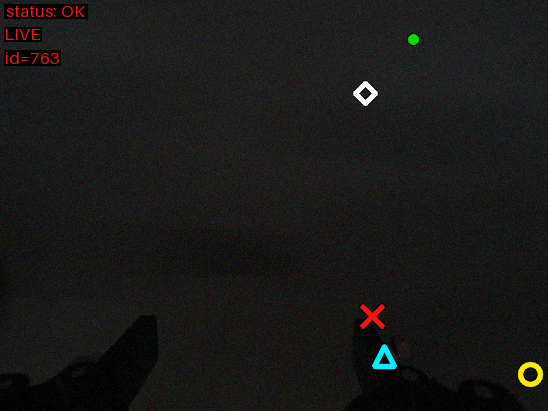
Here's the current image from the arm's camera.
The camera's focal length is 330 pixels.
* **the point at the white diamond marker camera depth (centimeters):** 19
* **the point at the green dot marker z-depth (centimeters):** 18
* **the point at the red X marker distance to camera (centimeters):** 24
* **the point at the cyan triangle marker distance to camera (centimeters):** 12
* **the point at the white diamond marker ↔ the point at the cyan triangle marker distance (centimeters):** 14
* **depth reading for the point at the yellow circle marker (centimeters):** 27
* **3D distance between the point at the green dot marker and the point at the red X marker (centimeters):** 18
